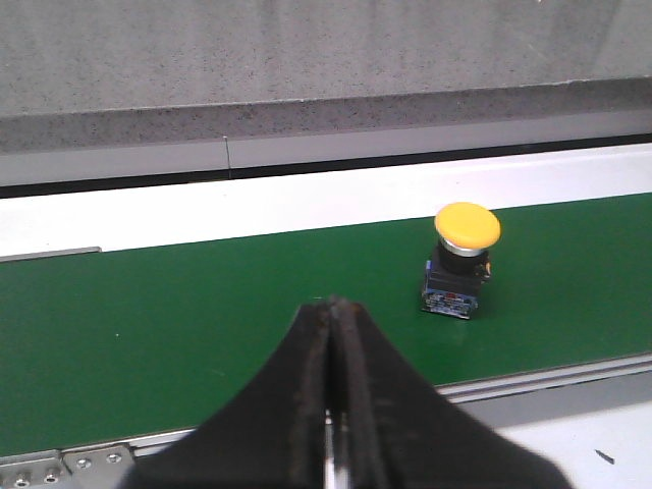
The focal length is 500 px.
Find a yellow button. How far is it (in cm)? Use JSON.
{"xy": [470, 226], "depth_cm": 29.7}
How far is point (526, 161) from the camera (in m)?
0.60
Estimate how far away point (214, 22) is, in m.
0.65
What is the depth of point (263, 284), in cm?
35.7
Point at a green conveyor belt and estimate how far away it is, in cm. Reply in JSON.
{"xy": [125, 343], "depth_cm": 31.7}
